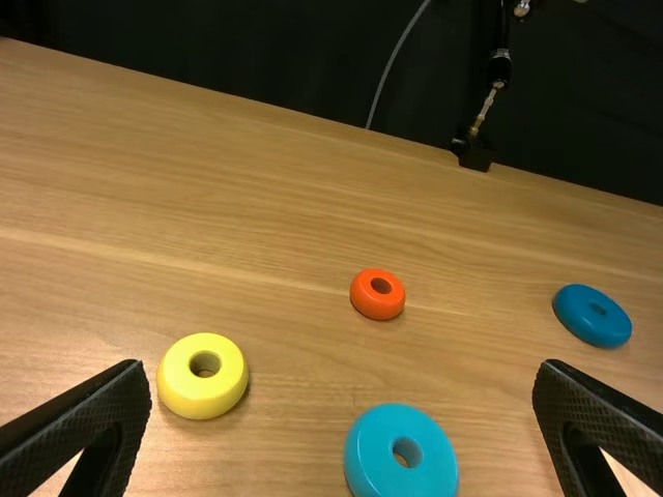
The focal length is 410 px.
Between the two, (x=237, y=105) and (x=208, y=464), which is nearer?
(x=208, y=464)

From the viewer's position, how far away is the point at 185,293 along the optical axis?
0.279 meters

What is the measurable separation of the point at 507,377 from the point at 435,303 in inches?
3.07

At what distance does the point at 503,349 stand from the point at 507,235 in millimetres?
185

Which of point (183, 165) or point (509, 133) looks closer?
point (183, 165)

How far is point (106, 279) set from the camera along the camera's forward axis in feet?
0.888

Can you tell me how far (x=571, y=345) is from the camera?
0.347 metres

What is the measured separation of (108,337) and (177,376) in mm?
62

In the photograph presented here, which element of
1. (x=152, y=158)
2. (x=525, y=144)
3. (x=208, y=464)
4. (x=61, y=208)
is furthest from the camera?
(x=525, y=144)

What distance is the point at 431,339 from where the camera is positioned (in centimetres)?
30.9

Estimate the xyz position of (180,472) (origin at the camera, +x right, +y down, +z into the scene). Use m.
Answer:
(-0.075, 0.110, 0.194)

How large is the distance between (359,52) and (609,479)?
64.7cm

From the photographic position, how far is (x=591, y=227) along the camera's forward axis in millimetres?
549

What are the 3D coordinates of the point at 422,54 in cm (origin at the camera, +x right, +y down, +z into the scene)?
(13.3, -29.5, 61.8)

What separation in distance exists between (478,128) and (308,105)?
0.269m

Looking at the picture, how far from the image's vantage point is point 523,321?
354 mm

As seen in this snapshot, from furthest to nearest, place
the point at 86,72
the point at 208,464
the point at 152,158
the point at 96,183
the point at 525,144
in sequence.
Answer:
the point at 525,144, the point at 86,72, the point at 152,158, the point at 96,183, the point at 208,464

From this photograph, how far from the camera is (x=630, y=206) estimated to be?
661 millimetres

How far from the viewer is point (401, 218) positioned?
1.419 ft

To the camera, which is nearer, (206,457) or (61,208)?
(206,457)

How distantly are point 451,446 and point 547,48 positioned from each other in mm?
650

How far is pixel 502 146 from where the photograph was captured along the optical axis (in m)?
0.725

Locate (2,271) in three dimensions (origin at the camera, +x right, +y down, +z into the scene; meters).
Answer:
(-0.210, 0.016, 0.253)
